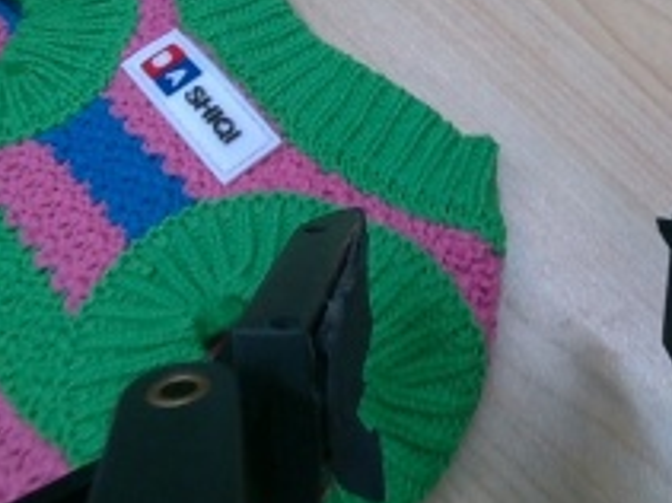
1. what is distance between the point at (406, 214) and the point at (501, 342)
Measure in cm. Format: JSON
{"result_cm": 3.1}
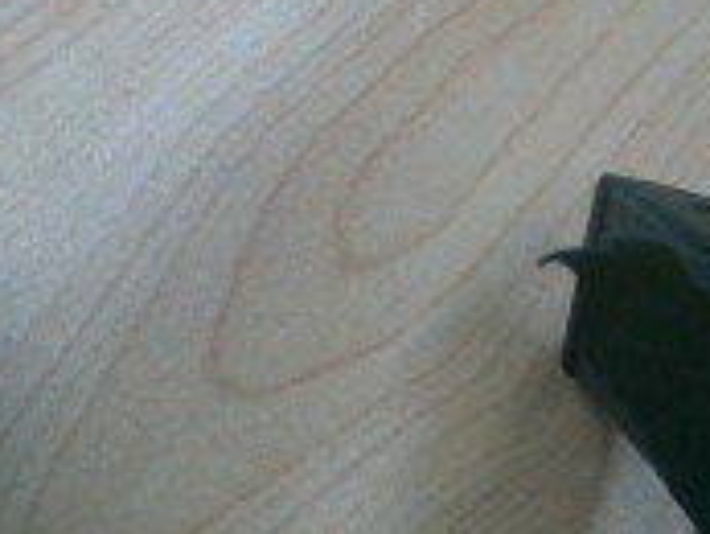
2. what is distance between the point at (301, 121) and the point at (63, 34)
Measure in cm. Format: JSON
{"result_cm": 3.7}
